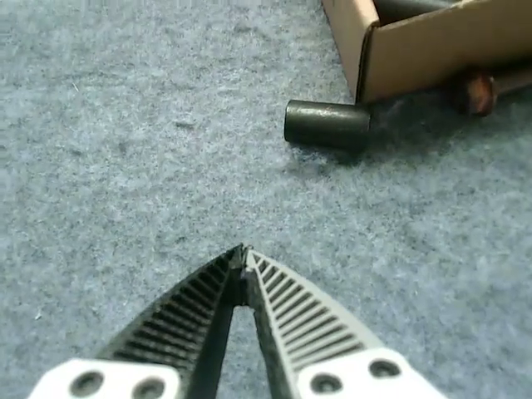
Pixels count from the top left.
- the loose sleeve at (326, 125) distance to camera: 15.1 cm
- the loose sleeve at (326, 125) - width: 1.7 cm
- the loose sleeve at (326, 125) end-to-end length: 3.4 cm
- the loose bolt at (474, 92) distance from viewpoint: 14.4 cm
